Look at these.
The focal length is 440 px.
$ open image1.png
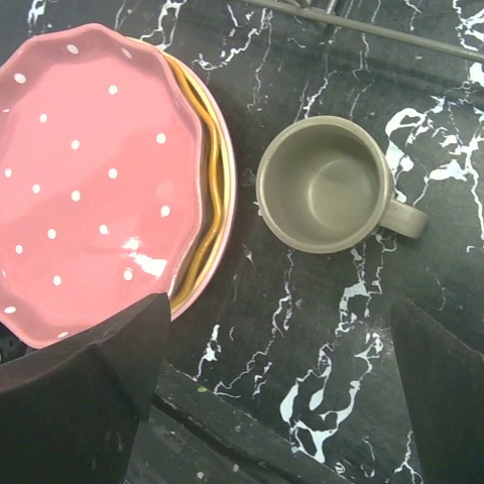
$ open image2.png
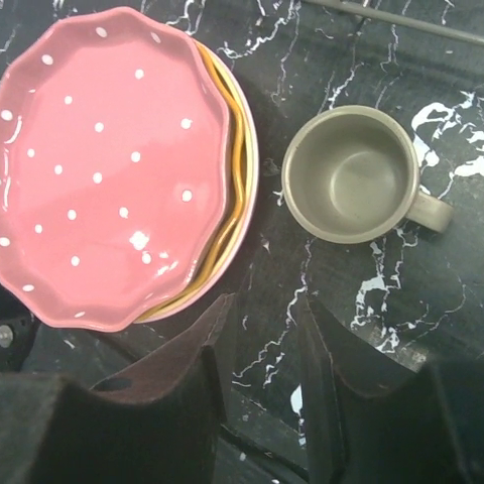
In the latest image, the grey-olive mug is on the right.
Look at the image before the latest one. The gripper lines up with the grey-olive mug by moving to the right.
